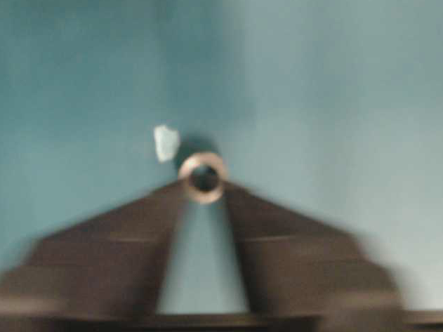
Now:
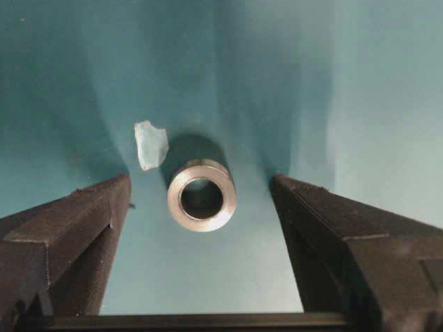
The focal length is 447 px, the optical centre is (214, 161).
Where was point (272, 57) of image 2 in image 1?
[248, 75]
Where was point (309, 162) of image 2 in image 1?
[281, 149]
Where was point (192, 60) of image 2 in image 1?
[192, 81]
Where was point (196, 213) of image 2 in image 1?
[202, 189]
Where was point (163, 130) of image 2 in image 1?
[176, 131]
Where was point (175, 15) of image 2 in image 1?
[178, 51]
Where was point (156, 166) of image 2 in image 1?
[171, 157]
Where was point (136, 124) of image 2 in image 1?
[155, 129]
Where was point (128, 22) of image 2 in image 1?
[147, 57]
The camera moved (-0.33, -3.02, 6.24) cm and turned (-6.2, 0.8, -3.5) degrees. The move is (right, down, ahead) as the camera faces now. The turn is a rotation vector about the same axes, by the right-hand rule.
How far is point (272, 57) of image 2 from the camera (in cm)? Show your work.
Match in image 1: (248, 75)
Lens distortion: small
Without the rotation = (248, 75) rotated by (6.2, -0.8, 3.5) degrees = (249, 26)
Parallax in y = 26 - 57 = -31 px
Pixels from centre = 26 - 161 = -135 px
Depth = (focal length · move down - pixels from centre · move ahead) / parallax = (447 · (-3.02) - (-135) · 6.24) / (-31) = (-1349.94 - (-842.4)) / (-31) = -507.54 / (-31) = 16.4 cm
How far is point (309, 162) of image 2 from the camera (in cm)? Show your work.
Match in image 1: (281, 149)
Lens distortion: small
Without the rotation = (281, 149) rotated by (6.2, -0.8, 3.5) degrees = (277, 104)
Parallax in y = 104 - 162 = -58 px
Pixels from centre = 104 - 161 = -57 px
Depth = (focal length · move down - pixels from centre · move ahead) / parallax = (447 · (-3.02) - (-57) · 6.24) / (-58) = (-1349.94 - (-355.68)) / (-58) = -994.26 / (-58) = 17.1 cm
